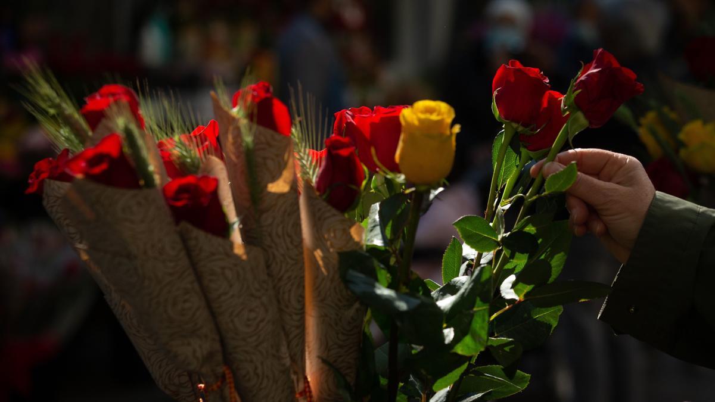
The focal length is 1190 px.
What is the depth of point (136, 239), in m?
0.831
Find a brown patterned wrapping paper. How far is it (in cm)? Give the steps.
Position in the image: (270, 220)
Endpoints: (214, 95), (302, 387)
Span in pixels = sqrt((302 - 214)**2 + (387 - 95)**2) = 305 px
True span ~ 22.7 cm
Distance from the camera = focal length * true span / span in pixels = 1190 * 22.7 / 305 = 88.6 cm
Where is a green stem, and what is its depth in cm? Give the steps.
Position in the image: (400, 285)
Endpoints: (387, 399), (416, 191)
Span in pixels = sqrt((416 - 387)**2 + (399 - 191)**2) = 210 px
True span ~ 15.8 cm
Distance from the camera = focal length * true span / span in pixels = 1190 * 15.8 / 210 = 89.5 cm
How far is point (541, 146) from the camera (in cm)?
94.1
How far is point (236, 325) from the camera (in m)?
0.876
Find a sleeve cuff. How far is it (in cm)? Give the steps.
Position in the image: (657, 273)
Endpoints: (637, 337), (681, 200)
Span in pixels = sqrt((681 - 637)**2 + (337 - 200)**2) = 144 px
True span ~ 12.3 cm
Distance from the camera = focal length * true span / span in pixels = 1190 * 12.3 / 144 = 101.6 cm
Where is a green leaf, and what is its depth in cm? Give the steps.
Position in the image: (400, 308)
Endpoints: (341, 273), (443, 336)
Span in pixels = sqrt((443 - 341)**2 + (336 - 273)**2) = 120 px
True span ~ 8.6 cm
Distance from the camera = focal length * true span / span in pixels = 1190 * 8.6 / 120 = 85.3 cm
